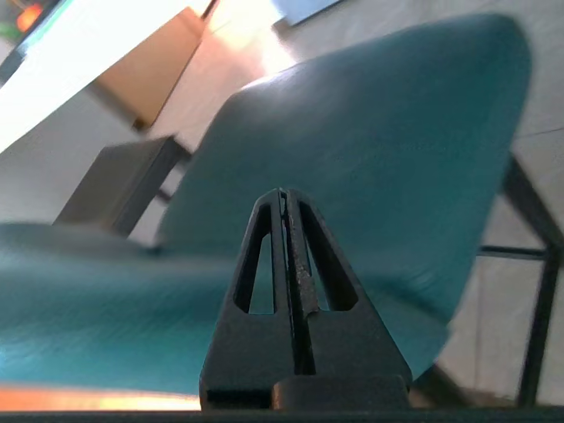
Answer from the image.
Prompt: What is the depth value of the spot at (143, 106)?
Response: 2725 millimeters.

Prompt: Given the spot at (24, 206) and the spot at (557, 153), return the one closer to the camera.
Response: The spot at (557, 153).

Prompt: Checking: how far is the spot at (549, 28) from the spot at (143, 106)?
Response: 2420 millimeters.

